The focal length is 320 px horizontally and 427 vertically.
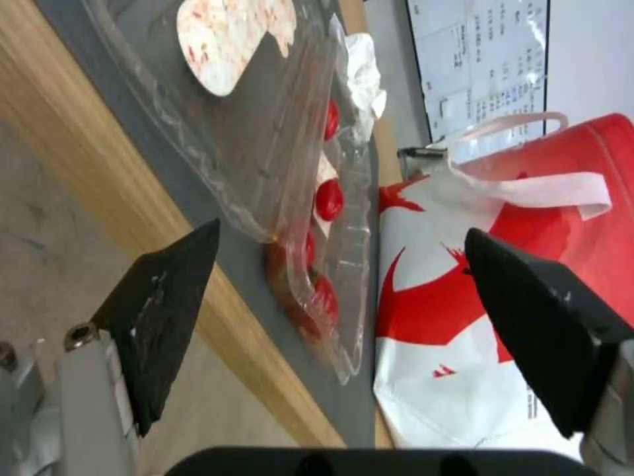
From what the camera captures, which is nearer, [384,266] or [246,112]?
[246,112]

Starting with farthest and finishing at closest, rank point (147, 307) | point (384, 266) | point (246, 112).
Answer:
point (384, 266) > point (246, 112) > point (147, 307)

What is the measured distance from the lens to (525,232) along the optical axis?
318mm

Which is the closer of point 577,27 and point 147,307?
point 147,307

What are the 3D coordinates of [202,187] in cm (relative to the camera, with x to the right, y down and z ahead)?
(-5.0, -1.8, 14.3)

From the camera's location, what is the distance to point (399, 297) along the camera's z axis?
37.1 cm

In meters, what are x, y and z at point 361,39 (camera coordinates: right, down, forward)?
(0.054, -0.177, 0.377)

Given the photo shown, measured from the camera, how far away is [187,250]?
98 millimetres

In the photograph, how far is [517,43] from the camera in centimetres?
252.5

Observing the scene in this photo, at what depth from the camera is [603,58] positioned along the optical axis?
2418 mm

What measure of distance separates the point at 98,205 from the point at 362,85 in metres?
0.32

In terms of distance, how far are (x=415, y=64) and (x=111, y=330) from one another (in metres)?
3.46

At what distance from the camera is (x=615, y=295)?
0.924ft

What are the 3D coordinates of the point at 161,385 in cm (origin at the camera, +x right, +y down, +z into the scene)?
(-4.1, 2.9, 8.5)

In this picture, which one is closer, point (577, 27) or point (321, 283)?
point (321, 283)

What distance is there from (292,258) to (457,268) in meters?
0.25

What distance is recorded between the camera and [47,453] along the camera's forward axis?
64 mm

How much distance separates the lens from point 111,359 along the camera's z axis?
0.07 meters

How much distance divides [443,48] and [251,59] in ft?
10.31

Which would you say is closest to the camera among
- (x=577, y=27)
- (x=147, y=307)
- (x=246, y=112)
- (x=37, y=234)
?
(x=147, y=307)

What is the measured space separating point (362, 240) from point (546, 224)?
0.631 feet

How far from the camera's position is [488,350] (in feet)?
1.02

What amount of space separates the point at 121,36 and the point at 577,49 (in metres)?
3.26
